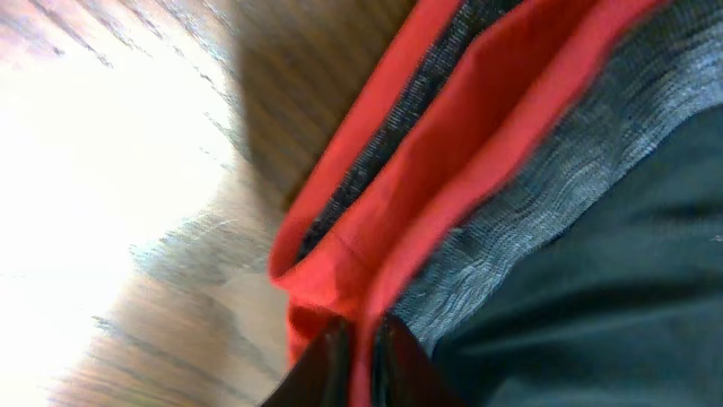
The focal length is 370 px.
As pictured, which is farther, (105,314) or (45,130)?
(105,314)

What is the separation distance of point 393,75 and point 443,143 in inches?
0.96

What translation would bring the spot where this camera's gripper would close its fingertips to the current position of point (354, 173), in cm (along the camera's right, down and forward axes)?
(-0.2, -4.3, 1.6)

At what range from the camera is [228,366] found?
150mm

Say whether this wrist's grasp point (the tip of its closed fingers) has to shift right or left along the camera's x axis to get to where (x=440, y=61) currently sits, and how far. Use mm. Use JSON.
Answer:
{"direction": "right", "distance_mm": 22}

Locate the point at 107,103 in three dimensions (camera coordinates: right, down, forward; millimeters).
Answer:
(-69, -27, 97)

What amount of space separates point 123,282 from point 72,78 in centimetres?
6.5

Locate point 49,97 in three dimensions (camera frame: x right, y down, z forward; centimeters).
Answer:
(-8.1, -2.7, 9.3)

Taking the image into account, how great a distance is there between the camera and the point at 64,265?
0.115 meters

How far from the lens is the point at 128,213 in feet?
0.365

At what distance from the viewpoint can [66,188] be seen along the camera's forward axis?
10.4cm

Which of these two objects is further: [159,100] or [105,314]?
[105,314]

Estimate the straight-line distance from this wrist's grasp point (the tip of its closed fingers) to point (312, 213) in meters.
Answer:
0.039

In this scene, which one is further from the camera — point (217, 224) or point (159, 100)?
point (217, 224)

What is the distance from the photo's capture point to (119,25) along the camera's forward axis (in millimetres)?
90

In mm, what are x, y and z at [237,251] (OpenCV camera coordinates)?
(-44, 16, 126)

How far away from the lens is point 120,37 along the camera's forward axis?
0.298ft

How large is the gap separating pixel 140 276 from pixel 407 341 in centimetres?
9.6

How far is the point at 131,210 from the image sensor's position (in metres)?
0.111

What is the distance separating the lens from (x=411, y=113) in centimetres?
10.8

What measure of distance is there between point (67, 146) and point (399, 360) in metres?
0.103

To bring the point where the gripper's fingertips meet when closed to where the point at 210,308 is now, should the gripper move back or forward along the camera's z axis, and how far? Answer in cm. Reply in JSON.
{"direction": "forward", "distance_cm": 3.9}

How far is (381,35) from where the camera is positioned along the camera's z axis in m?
0.104

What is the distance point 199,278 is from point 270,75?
0.074 m

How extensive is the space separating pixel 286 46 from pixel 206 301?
9.2 cm
